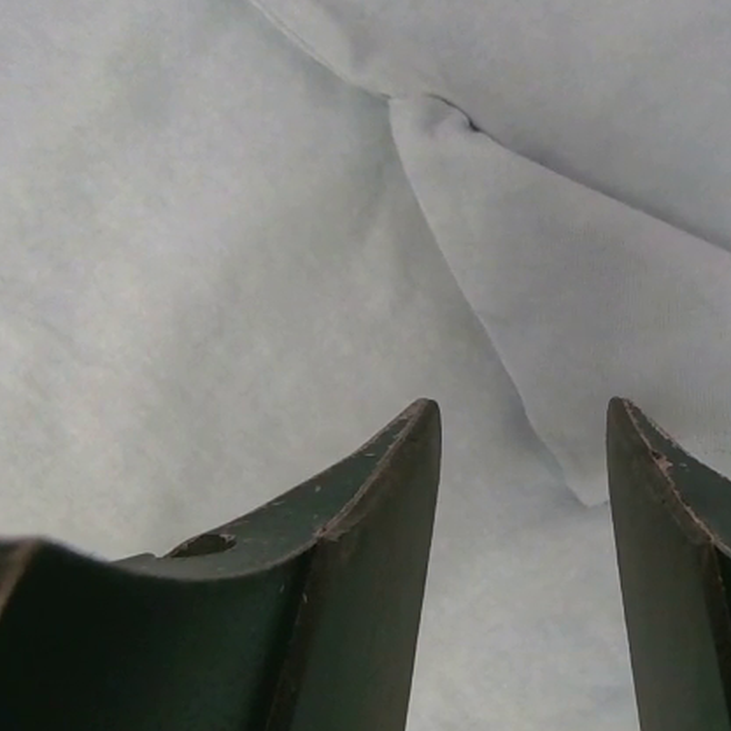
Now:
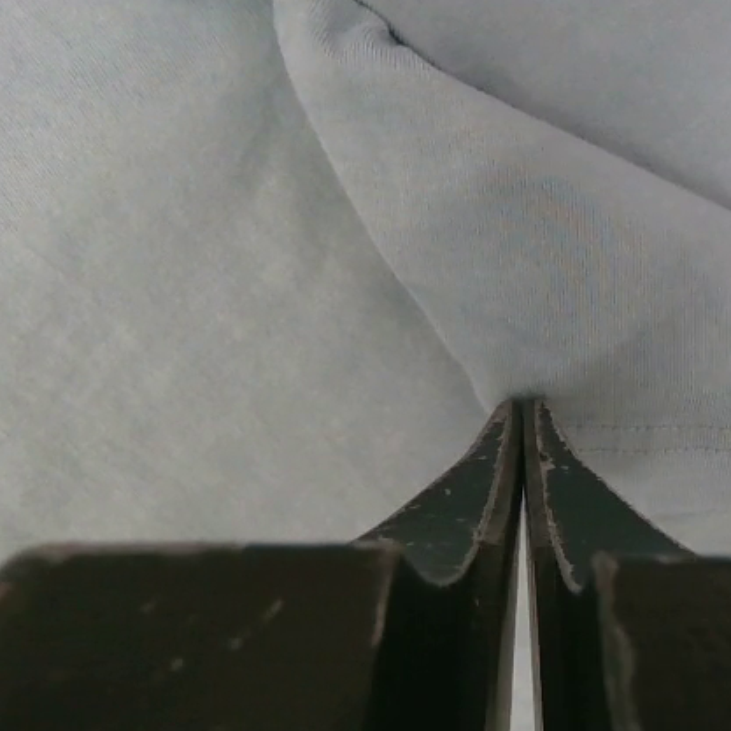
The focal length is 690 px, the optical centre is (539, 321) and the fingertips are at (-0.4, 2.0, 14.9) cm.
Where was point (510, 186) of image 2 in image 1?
[558, 233]
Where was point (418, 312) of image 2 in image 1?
[484, 336]
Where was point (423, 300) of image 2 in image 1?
[489, 326]
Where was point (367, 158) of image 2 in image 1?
[452, 213]
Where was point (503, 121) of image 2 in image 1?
[552, 185]
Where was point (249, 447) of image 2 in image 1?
[348, 441]
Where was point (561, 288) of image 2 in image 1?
[597, 313]
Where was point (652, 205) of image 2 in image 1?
[669, 249]
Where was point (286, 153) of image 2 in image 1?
[390, 211]
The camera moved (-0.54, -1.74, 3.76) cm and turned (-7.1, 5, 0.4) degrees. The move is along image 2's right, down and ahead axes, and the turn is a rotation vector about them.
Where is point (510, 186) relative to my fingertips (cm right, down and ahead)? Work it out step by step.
In image 1: (558, 233)
Lens distortion: small
With the camera's turn undone = (558, 233) rotated by (7.1, -5, -0.4) degrees = (496, 144)
Shift in y = 144 - 186 = -42 px
Pixels from centre = 144 - 321 = -177 px
Depth = (focal length * move down - pixels from centre * move ahead) / shift = (690 * (-1.74) - (-177) * 3.76) / (-42) = (-1200.6 - (-665.52)) / (-42) = -535.08 / (-42) = 12.7 cm
Right of the camera = (x - centre x) * depth / focal length = (510 - 539) * 12.7 / 690 = -0.5 cm
Down from the camera = (y - centre y) * depth / focal length = (186 - 321) * 12.7 / 690 = -2.5 cm
Offset = (right, down, depth) - fingertips = (-0.5, -2.5, 12.7) - (-0.4, 2.0, 14.9) = (-0.1, -4.5, -2.2) cm
Between the fingers? no
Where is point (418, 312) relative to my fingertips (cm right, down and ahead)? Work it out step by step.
In image 1: (484, 336)
Lens distortion: small
With the camera's turn undone = (484, 336) rotated by (7.1, -5, -0.4) degrees = (422, 250)
Shift in y = 250 - 312 = -62 px
Pixels from centre = 250 - 321 = -71 px
Depth = (focal length * move down - pixels from centre * move ahead) / shift = (690 * (-1.74) - (-71) * 3.76) / (-62) = (-1200.6 - (-266.96)) / (-62) = -933.64 / (-62) = 15.1 cm
Right of the camera = (x - centre x) * depth / focal length = (418 - 539) * 15.1 / 690 = -2.6 cm
Down from the camera = (y - centre y) * depth / focal length = (312 - 321) * 15.1 / 690 = -0.2 cm
Offset = (right, down, depth) - fingertips = (-2.6, -0.2, 15.1) - (-0.4, 2.0, 14.9) = (-2.2, -2.2, 0.2) cm
Between the fingers? no
